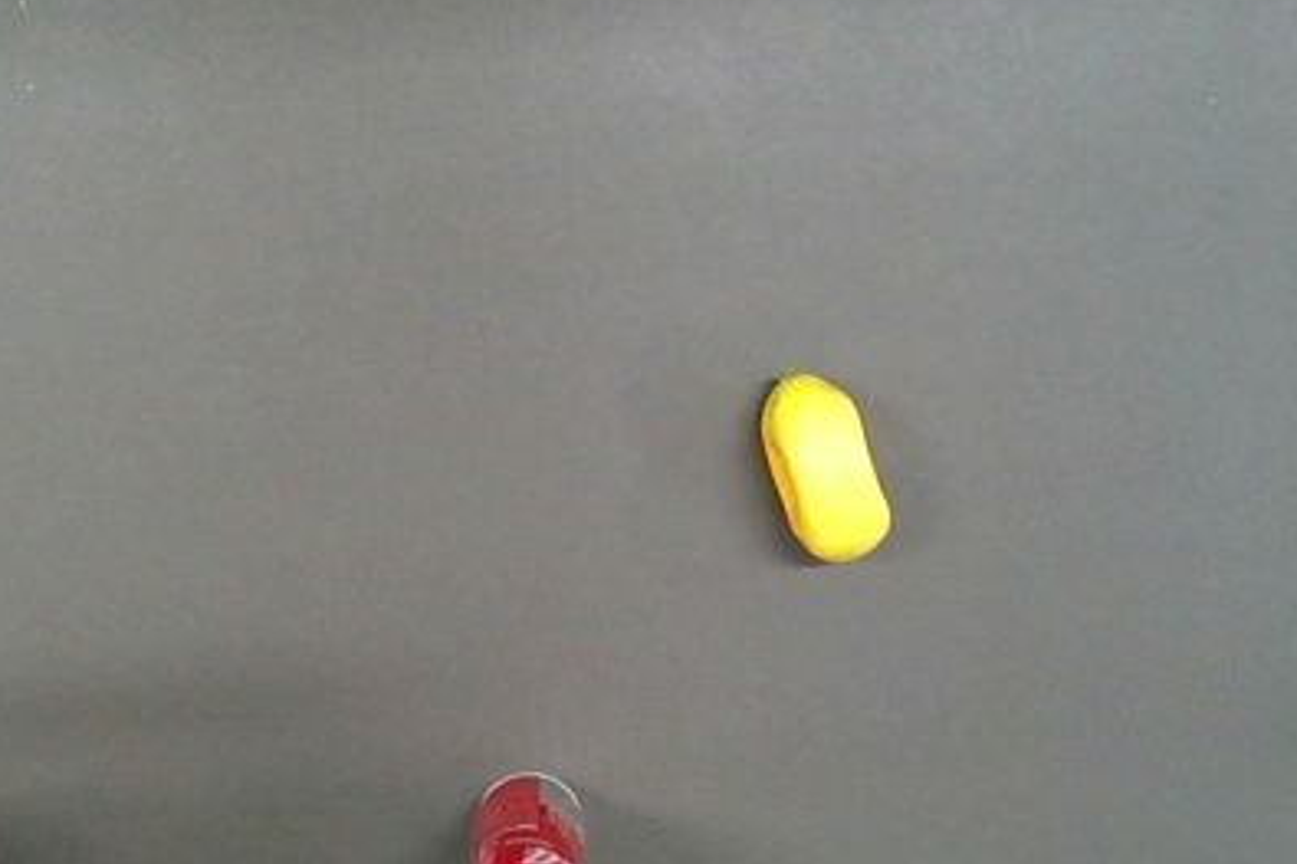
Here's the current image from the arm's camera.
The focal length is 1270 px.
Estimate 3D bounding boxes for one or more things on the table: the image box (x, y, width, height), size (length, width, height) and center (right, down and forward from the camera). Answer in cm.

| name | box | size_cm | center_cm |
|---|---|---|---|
| yellow mango | [762, 375, 128, 187] | [8.1, 4.2, 4.9] | [7.5, 1.6, 58.1] |

